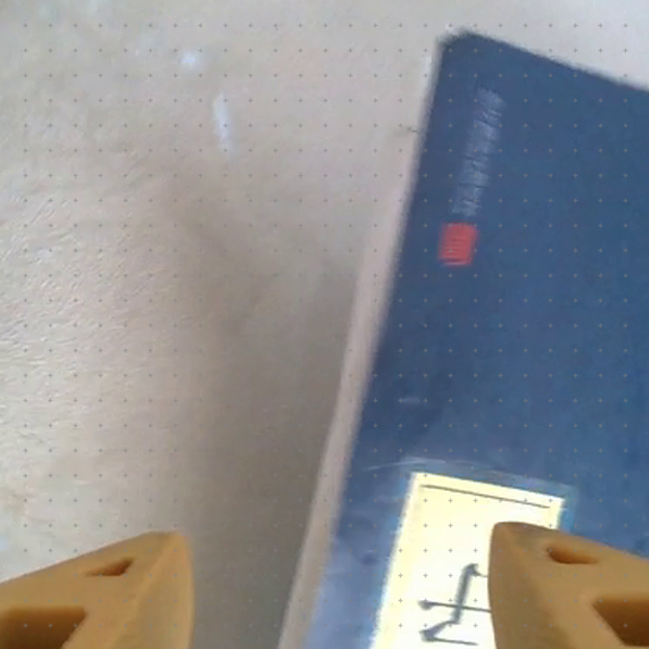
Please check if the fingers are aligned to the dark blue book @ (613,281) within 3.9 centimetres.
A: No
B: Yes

A

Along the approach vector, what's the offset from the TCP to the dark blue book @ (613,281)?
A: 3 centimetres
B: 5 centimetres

B

